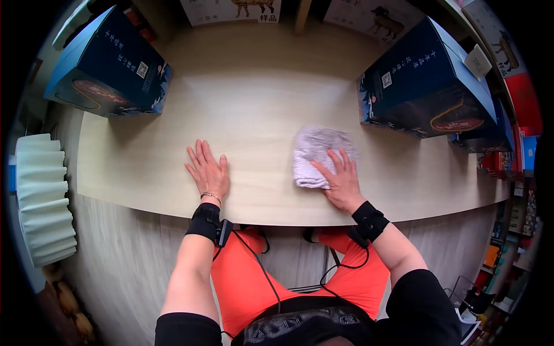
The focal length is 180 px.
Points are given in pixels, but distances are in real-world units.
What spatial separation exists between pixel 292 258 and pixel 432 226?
1.098 meters

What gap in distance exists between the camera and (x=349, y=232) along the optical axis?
41.2 cm

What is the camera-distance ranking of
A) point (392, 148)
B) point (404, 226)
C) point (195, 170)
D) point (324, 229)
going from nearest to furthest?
point (195, 170)
point (392, 148)
point (324, 229)
point (404, 226)

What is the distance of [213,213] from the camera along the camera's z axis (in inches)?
14.43

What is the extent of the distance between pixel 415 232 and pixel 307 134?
46.02 inches

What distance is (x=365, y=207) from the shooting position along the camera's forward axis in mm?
390

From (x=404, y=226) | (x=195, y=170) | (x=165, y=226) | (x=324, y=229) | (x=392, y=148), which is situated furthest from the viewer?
(x=404, y=226)

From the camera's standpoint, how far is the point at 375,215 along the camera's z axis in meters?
0.361

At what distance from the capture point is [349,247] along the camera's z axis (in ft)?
1.783

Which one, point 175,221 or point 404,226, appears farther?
point 404,226

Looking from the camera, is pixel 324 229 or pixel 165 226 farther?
pixel 165 226

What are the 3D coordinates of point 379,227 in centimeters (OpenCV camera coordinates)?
(22.6, 11.4, 33.8)

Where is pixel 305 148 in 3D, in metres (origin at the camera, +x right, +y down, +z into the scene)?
(0.065, -0.072, 0.432)

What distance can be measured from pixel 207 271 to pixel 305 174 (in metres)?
0.301

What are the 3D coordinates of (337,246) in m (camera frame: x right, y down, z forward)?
(0.225, 0.268, 0.623)

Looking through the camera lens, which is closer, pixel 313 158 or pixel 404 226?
pixel 313 158

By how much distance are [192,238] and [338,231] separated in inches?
21.04

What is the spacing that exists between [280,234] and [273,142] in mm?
563

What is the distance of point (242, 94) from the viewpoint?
1.485 feet

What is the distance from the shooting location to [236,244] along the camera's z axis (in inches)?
17.65

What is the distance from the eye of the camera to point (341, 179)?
422 millimetres

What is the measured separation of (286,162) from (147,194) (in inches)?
16.92

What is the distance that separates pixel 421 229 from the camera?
943mm
